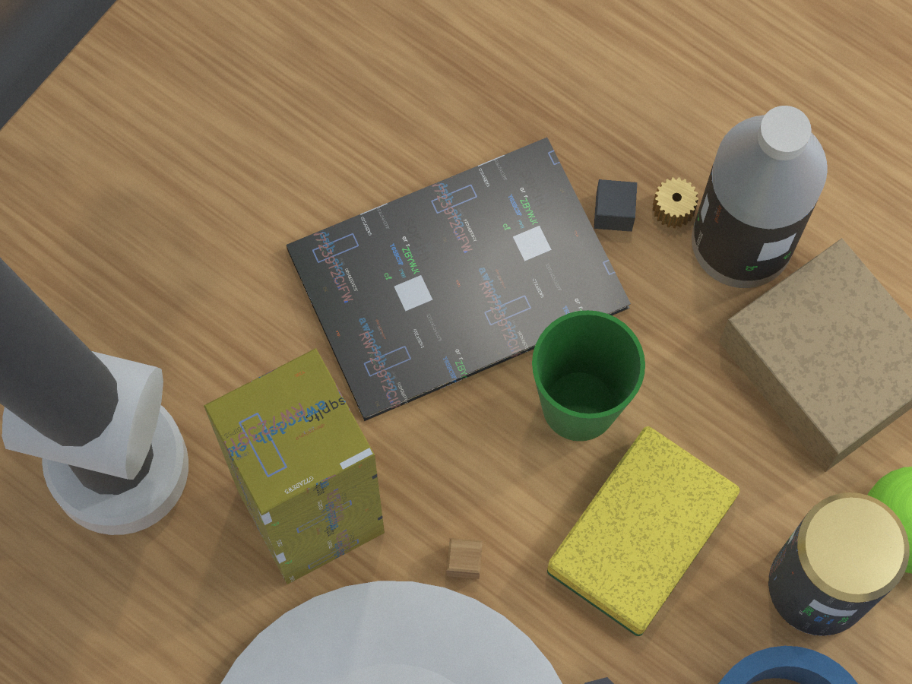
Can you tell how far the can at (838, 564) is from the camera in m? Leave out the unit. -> 1.19
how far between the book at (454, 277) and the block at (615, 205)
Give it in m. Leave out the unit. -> 0.12
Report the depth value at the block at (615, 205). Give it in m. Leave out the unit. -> 1.37
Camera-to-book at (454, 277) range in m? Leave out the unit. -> 1.37
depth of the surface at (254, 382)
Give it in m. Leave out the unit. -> 1.15
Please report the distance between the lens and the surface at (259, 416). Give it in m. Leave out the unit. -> 1.14
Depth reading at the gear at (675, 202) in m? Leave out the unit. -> 1.37
